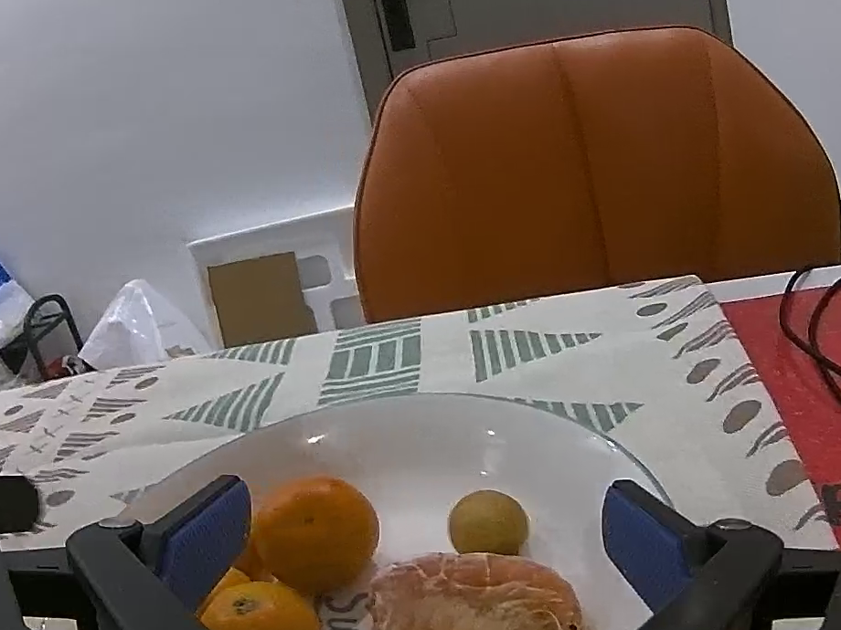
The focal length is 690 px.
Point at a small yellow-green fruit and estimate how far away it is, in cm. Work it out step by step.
Position in the image: (488, 521)
Edge pixels: (447, 520), (529, 524)
Apparent span = √((529 − 447)² + (524 − 520)²) = 82 px
True span ≈ 2.8 cm
Distance from the camera = focal length × true span ÷ apparent span = 690 × 2.8 ÷ 82 = 23.6 cm
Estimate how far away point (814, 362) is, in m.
0.30
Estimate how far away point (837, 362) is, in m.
0.30
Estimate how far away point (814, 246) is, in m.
0.57
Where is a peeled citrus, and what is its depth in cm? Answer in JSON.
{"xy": [477, 599], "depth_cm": 19.2}
